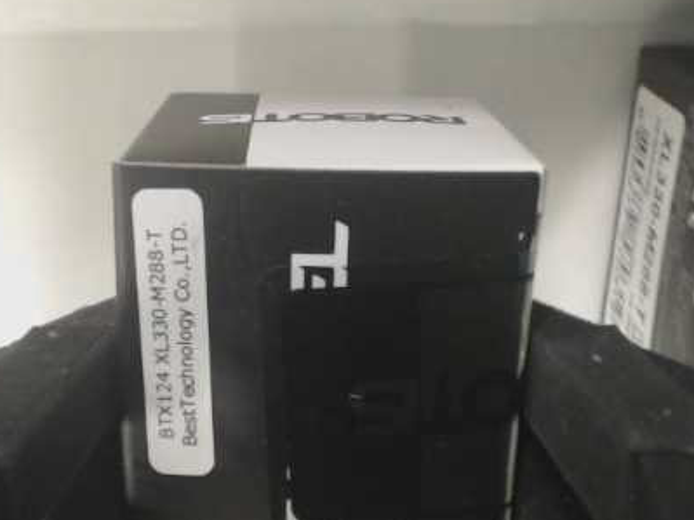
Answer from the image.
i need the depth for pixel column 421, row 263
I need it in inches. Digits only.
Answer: 4.7
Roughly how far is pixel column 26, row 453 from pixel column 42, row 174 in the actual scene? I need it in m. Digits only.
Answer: 0.112
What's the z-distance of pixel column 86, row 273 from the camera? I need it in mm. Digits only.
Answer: 208
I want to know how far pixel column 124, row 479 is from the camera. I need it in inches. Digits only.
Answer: 5.1
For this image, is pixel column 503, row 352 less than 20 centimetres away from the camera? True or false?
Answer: true
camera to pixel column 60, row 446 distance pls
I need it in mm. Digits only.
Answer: 110
